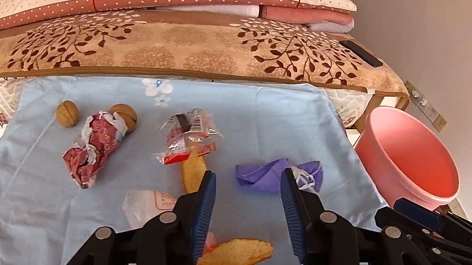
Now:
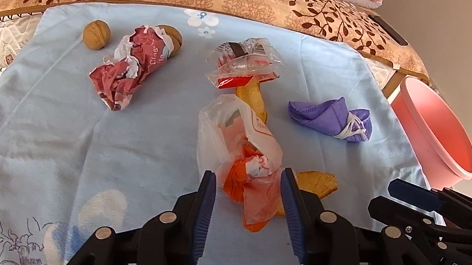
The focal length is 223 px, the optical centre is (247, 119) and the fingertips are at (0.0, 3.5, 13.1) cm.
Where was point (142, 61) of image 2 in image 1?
[99, 148]
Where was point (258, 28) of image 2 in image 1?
[211, 89]
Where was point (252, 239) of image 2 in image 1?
out of view
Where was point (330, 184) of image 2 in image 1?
[266, 250]
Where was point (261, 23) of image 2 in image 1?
[217, 81]
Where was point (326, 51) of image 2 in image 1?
[283, 99]
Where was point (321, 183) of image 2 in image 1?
[258, 249]
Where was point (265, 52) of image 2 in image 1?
[201, 128]
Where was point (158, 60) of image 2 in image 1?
[111, 145]
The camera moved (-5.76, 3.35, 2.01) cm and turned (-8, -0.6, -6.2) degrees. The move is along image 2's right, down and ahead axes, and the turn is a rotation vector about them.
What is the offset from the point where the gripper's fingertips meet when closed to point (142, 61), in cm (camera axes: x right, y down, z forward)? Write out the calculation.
In image 1: (99, 148)
Lens distortion: too large to triangulate
Depth ≈ 16.0 cm
Right of the camera ≈ -8.4 cm
Down from the camera ≈ -4.6 cm
Offset = (right, down, depth) - fingertips = (-8.4, -4.6, 16.0) - (0.0, 3.5, 13.1) = (-8.4, -8.1, 2.9) cm
Between the fingers? no
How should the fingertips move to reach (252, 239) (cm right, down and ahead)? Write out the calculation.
In image 1: out of view, so can't triangulate
Depth ≈ 13.1 cm
Right of the camera ≈ 0.3 cm
Down from the camera ≈ 7.9 cm
Offset = (right, down, depth) - fingertips = (0.3, 7.9, 13.1) - (0.0, 3.5, 13.1) = (0.3, 4.4, 0.0) cm
Between the fingers? no
